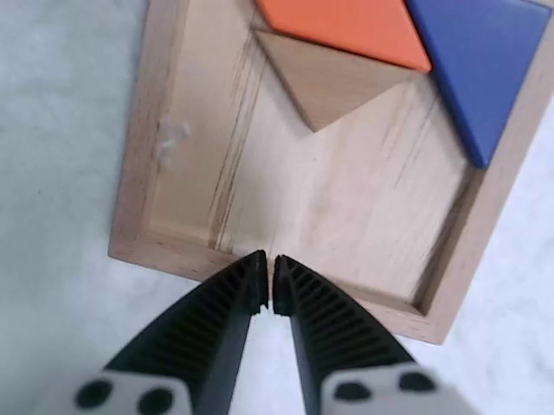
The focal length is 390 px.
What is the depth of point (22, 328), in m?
0.164
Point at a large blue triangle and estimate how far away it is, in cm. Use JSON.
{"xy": [486, 61], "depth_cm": 12.1}
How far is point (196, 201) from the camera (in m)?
0.145
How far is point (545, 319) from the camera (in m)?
0.153
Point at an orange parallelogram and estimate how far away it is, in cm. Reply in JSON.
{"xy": [338, 21], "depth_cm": 12.0}
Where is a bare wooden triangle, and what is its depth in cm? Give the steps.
Pixel: (329, 81)
Edges: (316, 130), (338, 51)
Size in pixels = √((338 - 316)² + (130 - 51)²) = 82 px
True size ≈ 2.6 cm
Depth = focal length × true size / size in pixels = 390 × 2.6 / 82 = 12.4 cm
